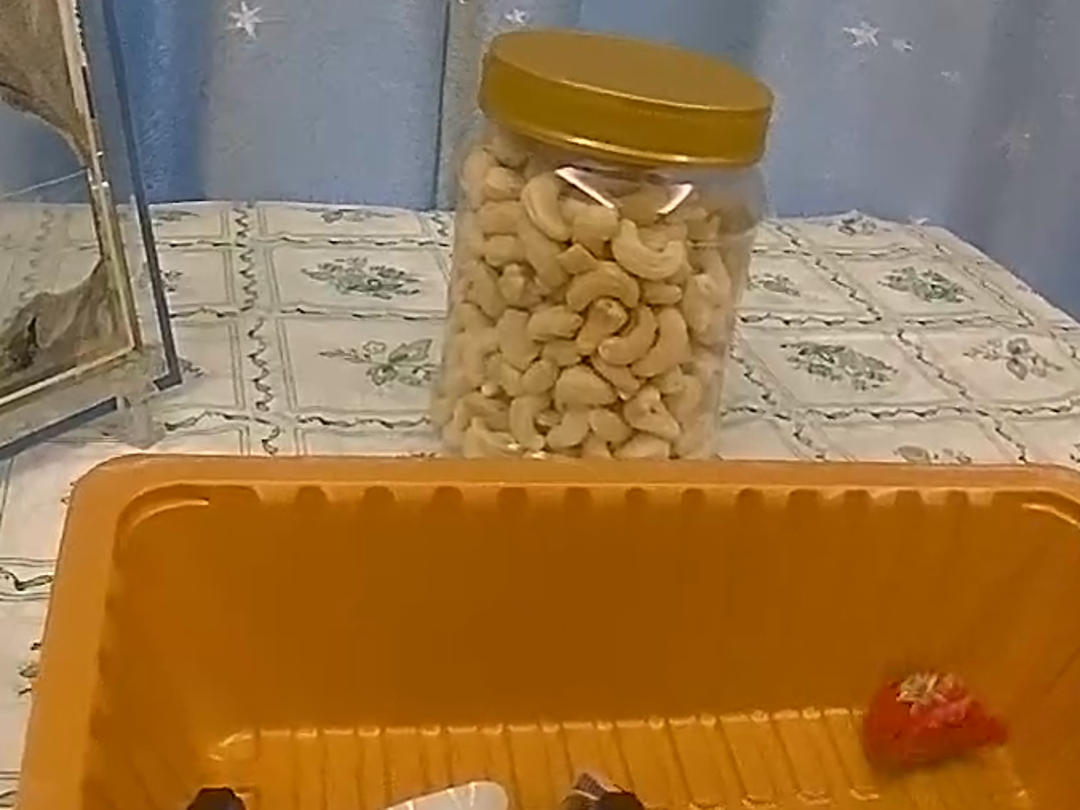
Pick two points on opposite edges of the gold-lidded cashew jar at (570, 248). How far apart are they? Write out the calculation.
Actual span ≈ 9.4 cm
Opposite edges: (453, 237), (746, 266)
Apparent span = √((746 − 453)² + (266 − 237)²) = 294 px
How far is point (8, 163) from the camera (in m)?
0.348
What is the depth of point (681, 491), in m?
0.277
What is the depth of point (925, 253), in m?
0.625
